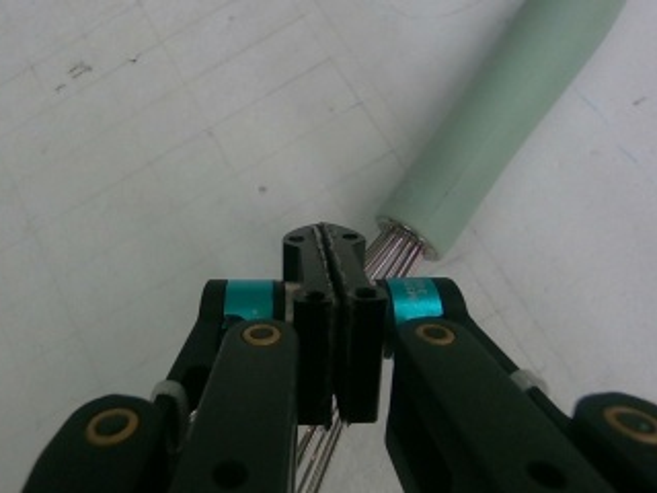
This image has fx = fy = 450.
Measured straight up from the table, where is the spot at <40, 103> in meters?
about 0.000 m
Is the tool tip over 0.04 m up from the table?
no
